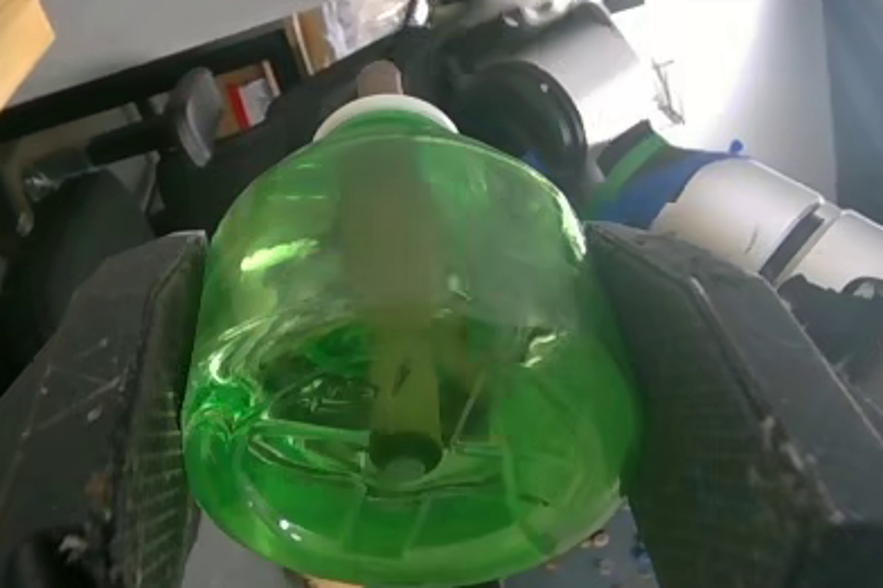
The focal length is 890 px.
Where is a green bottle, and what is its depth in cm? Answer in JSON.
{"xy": [408, 413], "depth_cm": 8.1}
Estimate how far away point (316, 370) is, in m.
0.08
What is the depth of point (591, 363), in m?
0.08
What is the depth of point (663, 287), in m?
0.08
